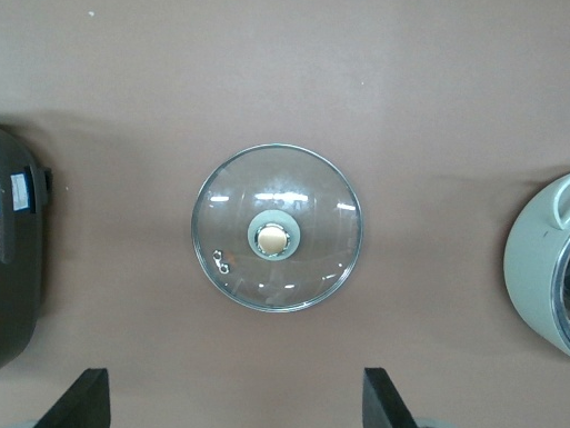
how far away is the surface at 22,170 from the camera in this shot
Options: 21 in | 11 in
Answer: 21 in
how far away is the surface at 542,230 from the camera in this shot
Options: 9 in | 30 in | 13 in | 20 in
Answer: 20 in
how far away is the surface at 233,275 from the camera in this shot
Options: 49 in | 24 in
Answer: 24 in
how far away is the surface at 28,256 from the camera in this shot
Options: 21 in | 11 in | 40 in | 75 in
Answer: 21 in
how far away is the surface at 385,79 from the camera in this shot
Options: 40 in | 22 in
Answer: 22 in
how far away is the surface at 400,266 from the camera in this shot
Options: 24 in | 8 in | 17 in | 12 in
Answer: 24 in
Find the depth of the surface at 165,133.
Options: 23 in | 42 in
Answer: 23 in
The surface at 28,256 to the surface at 233,275, how far?
Options: 23 in | 11 in | 47 in
Answer: 11 in
